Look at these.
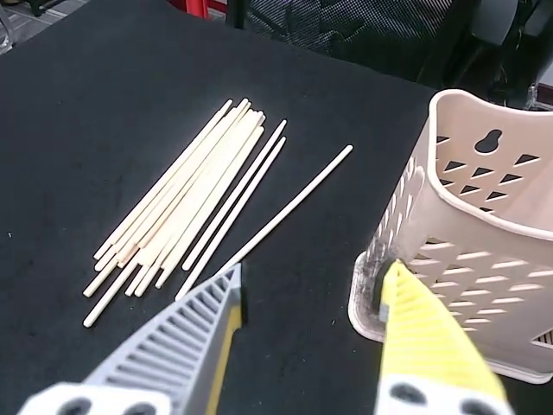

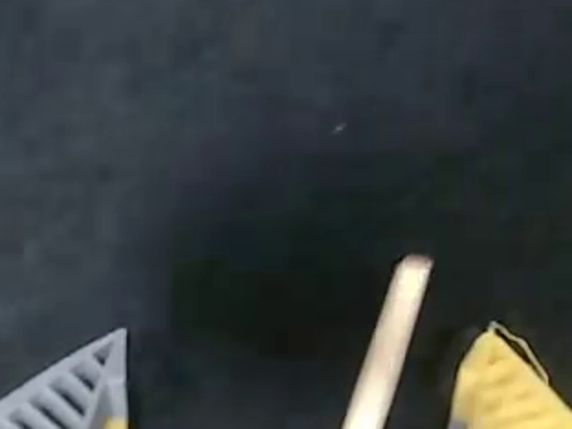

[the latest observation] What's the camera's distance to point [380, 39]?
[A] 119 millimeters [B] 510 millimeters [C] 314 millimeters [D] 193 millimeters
[A] 119 millimeters
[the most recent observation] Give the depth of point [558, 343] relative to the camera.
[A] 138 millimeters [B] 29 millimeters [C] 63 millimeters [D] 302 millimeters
[A] 138 millimeters
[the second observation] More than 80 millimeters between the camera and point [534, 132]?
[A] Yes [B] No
[A] Yes
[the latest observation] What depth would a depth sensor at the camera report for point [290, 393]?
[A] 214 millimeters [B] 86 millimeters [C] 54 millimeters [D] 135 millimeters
[D] 135 millimeters
